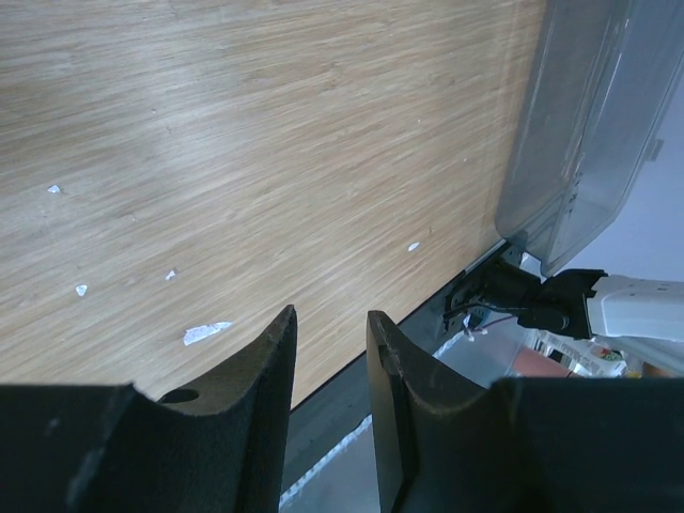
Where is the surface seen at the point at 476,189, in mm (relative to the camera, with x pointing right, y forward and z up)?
(151, 476, 79)

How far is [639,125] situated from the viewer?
24.24 inches

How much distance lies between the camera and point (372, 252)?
382mm

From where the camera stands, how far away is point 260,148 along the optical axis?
252 mm

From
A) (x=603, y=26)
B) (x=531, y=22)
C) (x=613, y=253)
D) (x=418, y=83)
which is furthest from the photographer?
(x=613, y=253)

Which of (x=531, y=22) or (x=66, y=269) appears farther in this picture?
(x=531, y=22)

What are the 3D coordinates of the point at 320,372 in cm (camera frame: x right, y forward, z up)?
(-2.2, 40.1, -10.9)

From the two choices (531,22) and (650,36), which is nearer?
(531,22)

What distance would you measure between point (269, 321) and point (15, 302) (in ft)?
0.534

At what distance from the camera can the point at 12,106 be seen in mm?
163

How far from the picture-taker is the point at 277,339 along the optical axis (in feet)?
0.350

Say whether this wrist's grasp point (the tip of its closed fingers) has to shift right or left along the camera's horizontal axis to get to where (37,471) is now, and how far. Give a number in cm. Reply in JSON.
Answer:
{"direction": "left", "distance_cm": 1.8}

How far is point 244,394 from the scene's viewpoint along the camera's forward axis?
69 mm

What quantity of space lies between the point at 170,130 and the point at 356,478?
0.512m

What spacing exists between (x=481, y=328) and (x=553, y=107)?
1.100ft

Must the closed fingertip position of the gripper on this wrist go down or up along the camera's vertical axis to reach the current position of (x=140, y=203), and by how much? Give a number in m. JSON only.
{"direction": "up", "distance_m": 0.047}

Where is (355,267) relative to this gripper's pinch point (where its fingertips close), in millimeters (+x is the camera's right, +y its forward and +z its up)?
(14, 223, 10)

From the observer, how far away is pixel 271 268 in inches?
11.81

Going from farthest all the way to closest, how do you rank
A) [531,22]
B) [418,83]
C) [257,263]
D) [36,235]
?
[531,22] > [418,83] > [257,263] > [36,235]

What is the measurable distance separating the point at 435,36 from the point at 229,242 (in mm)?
224

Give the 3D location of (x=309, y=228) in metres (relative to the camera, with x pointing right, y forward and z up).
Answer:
(-0.025, 0.310, 0.023)

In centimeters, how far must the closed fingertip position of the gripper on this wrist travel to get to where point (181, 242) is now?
13.0

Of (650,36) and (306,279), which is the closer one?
(306,279)

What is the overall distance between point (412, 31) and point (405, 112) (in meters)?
0.058

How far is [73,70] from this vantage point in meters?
0.172

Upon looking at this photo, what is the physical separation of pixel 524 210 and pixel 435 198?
0.199m

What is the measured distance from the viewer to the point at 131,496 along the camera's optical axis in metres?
0.035
